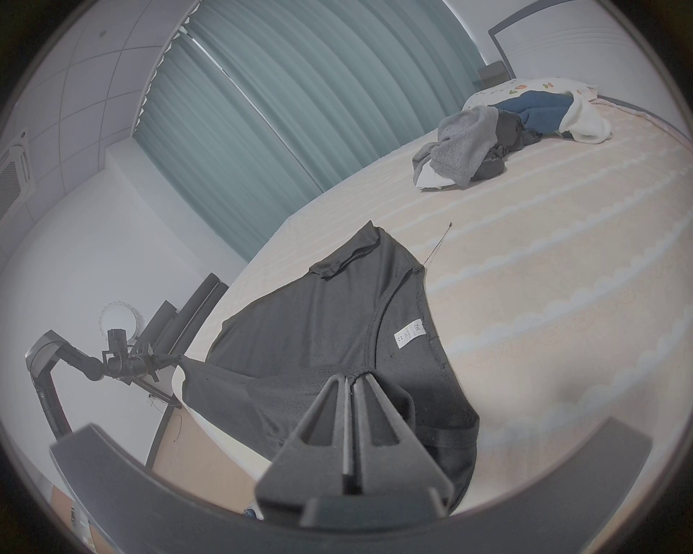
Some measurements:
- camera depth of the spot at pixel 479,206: 24 cm
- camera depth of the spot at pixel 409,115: 108 cm
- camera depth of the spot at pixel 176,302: 174 cm
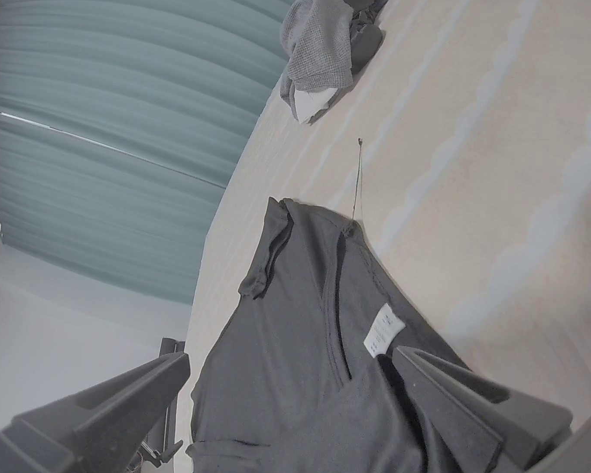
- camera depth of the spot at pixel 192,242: 195 cm
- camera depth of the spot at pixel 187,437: 49 cm
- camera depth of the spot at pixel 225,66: 117 cm
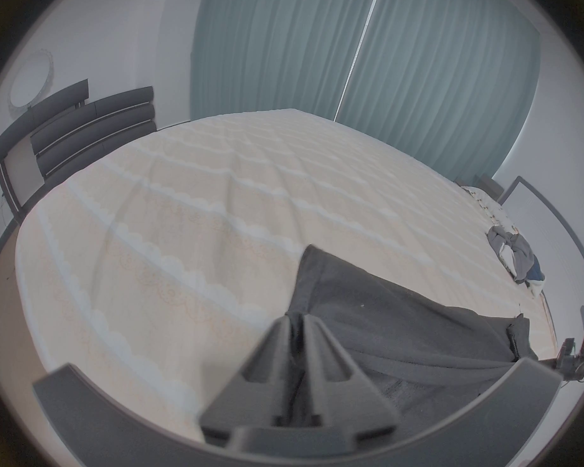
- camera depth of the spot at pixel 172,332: 9 cm
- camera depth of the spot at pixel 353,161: 40 cm
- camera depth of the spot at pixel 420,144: 110 cm
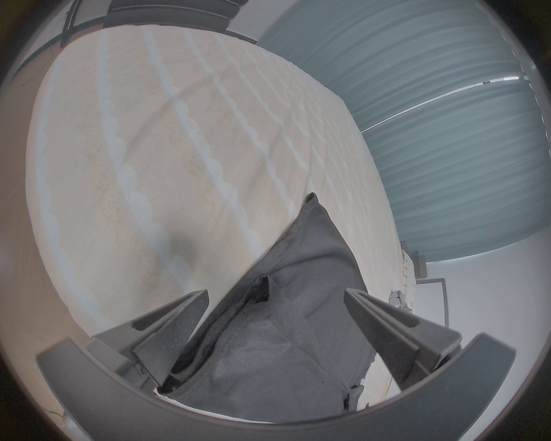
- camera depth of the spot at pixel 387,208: 87 cm
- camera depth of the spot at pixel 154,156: 10 cm
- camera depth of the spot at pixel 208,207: 13 cm
